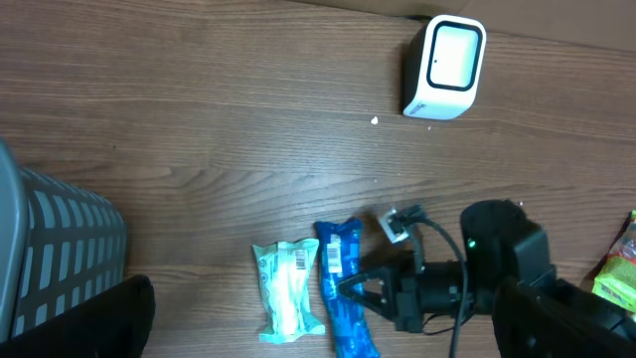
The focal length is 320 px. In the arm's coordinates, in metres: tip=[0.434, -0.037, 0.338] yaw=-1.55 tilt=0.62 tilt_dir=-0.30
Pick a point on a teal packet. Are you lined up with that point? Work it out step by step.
Teal packet: pixel (285, 259)
Where the gripper would land if lowered vertically: (260, 236)
Gap right in the image ≈ 0.030 m
Gap up in the image ≈ -0.026 m
Image right, in the arm's axes = (cos(yaw), sin(yaw)) = (cos(-1.55), sin(-1.55)) = (0.021, -1.000)
Image up, in the arm's axes = (-sin(yaw), cos(yaw)) = (1.000, 0.021)
Move = gap right × image right + gap up × image up = 0.030 × (0.021, -1.000) + (-0.026) × (1.000, 0.021) = (-0.025, -0.031) m
Target = tip + move = (0.434, -0.037) + (-0.025, -0.031) = (0.409, -0.068) m
Length of the move = √((-0.025)² + (-0.031)²) = 0.040 m
Lined up (within 0.02 m)? 0.040 ≥ 0.02, so no
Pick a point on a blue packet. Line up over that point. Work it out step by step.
Blue packet: pixel (339, 237)
Where the gripper would land if lowered vertically: (260, 236)
Gap right in the image ≈ 0.101 m
Gap up in the image ≈ 0.002 m
Image right, in the arm's axes = (cos(yaw), sin(yaw)) = (cos(-1.55), sin(-1.55)) = (0.021, -1.000)
Image up, in the arm's axes = (-sin(yaw), cos(yaw)) = (1.000, 0.021)
Move = gap right × image right + gap up × image up = 0.101 × (0.021, -1.000) + 0.002 × (1.000, 0.021) = (0.004, -0.101) m
Target = tip + move = (0.434, -0.037) + (0.004, -0.101) = (0.438, -0.138) m
Length of the move = √(0.004² + (-0.101)²) = 0.101 m
Lined up before the move (within 0.02 m)? 0.101 ≥ 0.02, so no
